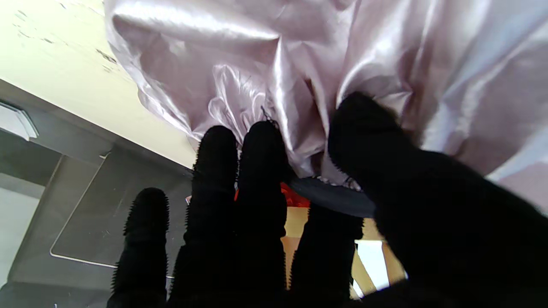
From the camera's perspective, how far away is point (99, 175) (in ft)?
1.42

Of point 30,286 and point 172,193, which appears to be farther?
point 172,193

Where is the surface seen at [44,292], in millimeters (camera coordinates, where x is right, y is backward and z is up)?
(-351, -363, -221)

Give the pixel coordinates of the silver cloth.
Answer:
(265, 72)

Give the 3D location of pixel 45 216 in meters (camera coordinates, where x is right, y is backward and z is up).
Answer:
(-0.359, -0.376, -0.102)

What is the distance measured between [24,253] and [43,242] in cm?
2.6

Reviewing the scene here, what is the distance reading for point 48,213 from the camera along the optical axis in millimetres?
378

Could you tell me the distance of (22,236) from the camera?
0.35 meters

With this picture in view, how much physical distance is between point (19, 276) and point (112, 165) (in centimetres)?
21.0

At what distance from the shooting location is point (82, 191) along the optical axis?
413 millimetres

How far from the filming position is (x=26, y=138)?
35.1 cm

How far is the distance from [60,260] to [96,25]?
0.40m

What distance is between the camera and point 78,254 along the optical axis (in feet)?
1.30

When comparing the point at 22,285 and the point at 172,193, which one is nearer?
the point at 22,285

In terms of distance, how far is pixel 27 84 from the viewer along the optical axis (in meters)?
0.30

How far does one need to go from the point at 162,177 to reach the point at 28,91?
259 mm

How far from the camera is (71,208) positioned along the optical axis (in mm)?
400
